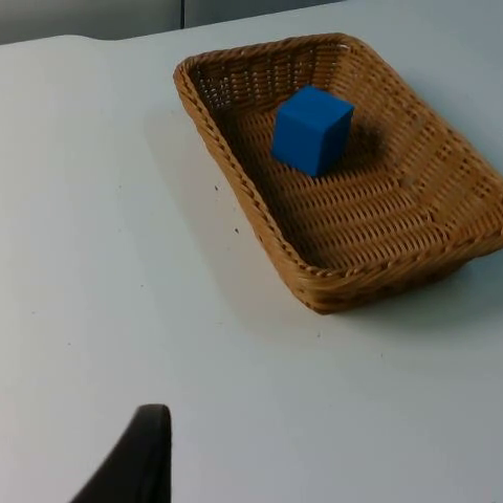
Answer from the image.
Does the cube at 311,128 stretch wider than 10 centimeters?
No

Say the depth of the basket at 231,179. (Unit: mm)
It's 510 millimeters away.

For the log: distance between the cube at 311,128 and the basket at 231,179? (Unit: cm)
Straight line: 9.0 centimeters.

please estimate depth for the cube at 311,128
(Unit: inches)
The depth is 21.4 inches.

